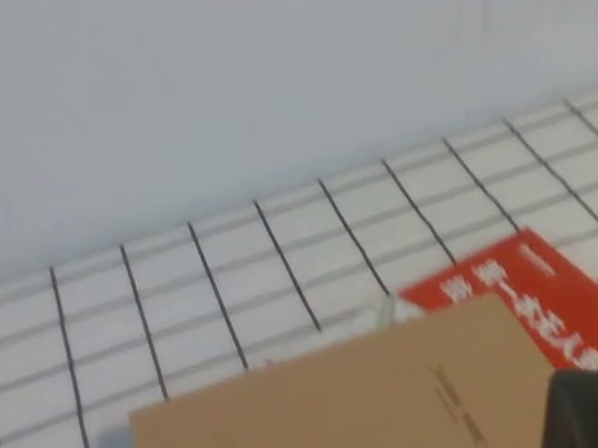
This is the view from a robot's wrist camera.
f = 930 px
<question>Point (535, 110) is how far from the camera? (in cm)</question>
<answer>Approx. 68.1 centimeters.</answer>
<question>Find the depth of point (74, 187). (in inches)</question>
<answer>Approx. 23.1 inches.</answer>
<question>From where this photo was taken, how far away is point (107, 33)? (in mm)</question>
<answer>Approx. 522 millimeters.</answer>
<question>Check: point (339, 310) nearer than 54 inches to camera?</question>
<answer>Yes.</answer>
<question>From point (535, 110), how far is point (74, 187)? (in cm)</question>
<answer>Approx. 33.1 centimeters.</answer>
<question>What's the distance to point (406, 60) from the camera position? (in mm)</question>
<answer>Approx. 610 millimeters.</answer>
